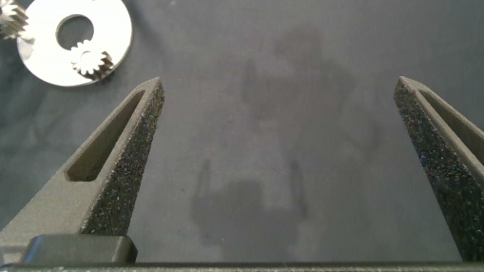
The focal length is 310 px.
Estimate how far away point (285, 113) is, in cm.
37.7
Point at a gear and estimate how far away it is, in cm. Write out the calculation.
Position in the image: (90, 58)
Endpoints: (71, 48), (107, 72)
Span in pixels = sqrt((107 - 71)**2 + (72 - 48)**2) = 43 px
True span ~ 5.0 cm
Depth = focal length * true span / span in pixels = 310 * 5.0 / 43 = 36.0 cm
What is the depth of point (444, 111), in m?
0.103
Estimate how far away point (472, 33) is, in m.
0.408
